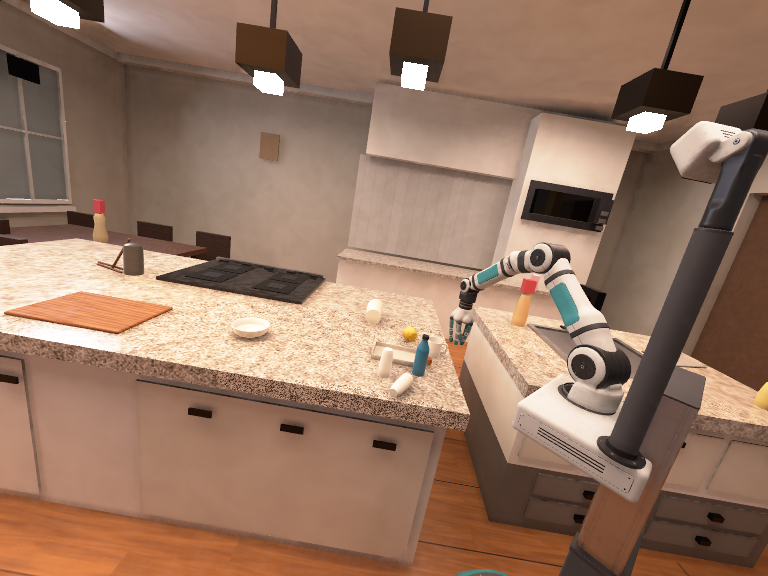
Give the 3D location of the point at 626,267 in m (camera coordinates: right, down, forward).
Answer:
(3.791, -0.320, 4.994)

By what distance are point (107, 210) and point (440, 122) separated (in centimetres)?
536.7

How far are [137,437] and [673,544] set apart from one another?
293.5cm

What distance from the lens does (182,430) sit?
4.664ft

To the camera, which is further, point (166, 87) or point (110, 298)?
point (166, 87)

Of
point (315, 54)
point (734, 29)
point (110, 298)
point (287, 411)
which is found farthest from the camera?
point (315, 54)

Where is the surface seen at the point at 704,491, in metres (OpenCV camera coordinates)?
(1.758, 1.116, 1.753)

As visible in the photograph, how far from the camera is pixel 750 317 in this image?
3324mm

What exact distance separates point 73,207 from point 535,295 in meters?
6.54

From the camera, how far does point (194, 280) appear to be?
2203 millimetres

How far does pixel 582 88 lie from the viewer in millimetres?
3420

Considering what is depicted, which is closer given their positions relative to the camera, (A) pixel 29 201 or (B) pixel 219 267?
(B) pixel 219 267

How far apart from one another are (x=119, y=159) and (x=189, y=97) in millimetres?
1540

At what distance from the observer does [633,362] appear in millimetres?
2157

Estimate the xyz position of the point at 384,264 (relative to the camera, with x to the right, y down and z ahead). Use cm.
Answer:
(0.7, -31.0, 421.6)

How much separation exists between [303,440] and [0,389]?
136.3 cm

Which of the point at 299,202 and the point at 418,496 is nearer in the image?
the point at 418,496

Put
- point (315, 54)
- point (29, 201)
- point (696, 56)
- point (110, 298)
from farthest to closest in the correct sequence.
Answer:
point (29, 201)
point (315, 54)
point (696, 56)
point (110, 298)

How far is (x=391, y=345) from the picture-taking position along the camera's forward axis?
5.654 feet

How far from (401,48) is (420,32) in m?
0.10

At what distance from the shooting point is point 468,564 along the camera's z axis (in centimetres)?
162.2

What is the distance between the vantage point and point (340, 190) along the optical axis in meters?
5.30

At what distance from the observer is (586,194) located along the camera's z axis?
4.05 m
